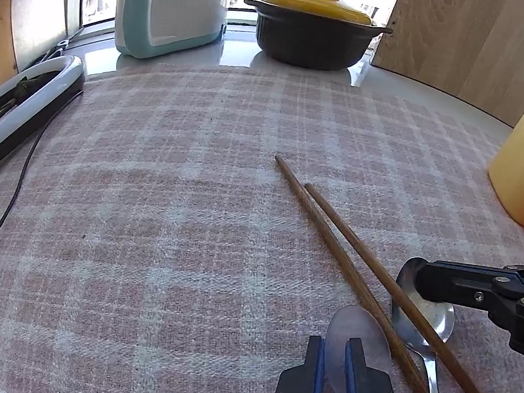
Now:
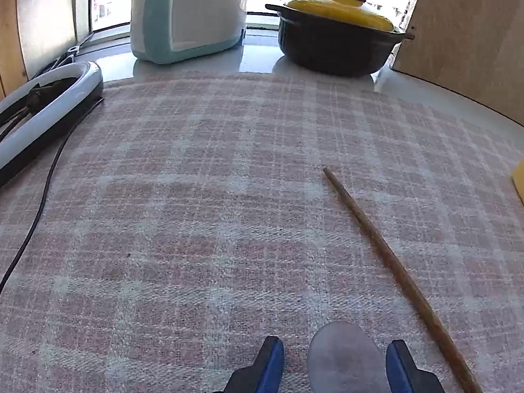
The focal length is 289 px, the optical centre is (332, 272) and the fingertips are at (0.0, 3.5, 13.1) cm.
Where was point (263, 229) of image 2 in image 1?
[209, 213]
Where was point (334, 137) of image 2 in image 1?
[295, 126]
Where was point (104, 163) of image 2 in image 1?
[74, 152]
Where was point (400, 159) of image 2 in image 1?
[363, 148]
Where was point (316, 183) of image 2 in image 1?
[268, 169]
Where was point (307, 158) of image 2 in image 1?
[263, 145]
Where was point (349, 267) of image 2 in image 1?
[291, 251]
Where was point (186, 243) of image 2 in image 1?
[135, 225]
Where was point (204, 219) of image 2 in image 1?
[154, 203]
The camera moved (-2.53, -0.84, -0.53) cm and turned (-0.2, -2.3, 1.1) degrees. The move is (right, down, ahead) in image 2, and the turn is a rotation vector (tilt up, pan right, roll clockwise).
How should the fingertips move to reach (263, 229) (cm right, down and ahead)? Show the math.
In image 1: (209, 213)
Lens distortion: too large to triangulate
Estimated depth ~ 15.6 cm
Right of the camera = (x - centre x) * depth / focal length = (263 - 332) * 15.6 / 289 = -3.7 cm
Down from the camera = (y - centre y) * depth / focal length = (229 - 272) * 15.6 / 289 = -2.3 cm
From the fingertips = (right, down, depth) - fingertips = (-3.7, -2.3, 15.6) - (0.0, 3.5, 13.1) = (-3.7, -5.8, 2.5) cm
Would the fingertips close on that exact spot? no
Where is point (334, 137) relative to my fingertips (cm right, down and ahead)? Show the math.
In image 1: (295, 126)
Lens distortion: too large to triangulate
Estimated depth ~ 21.7 cm
Right of the camera ~ 0.1 cm
Down from the camera ~ -11.0 cm
From the fingertips = (right, down, depth) - fingertips = (0.1, -11.0, 21.7) - (0.0, 3.5, 13.1) = (0.1, -14.5, 8.6) cm
Would the fingertips close on that exact spot? no
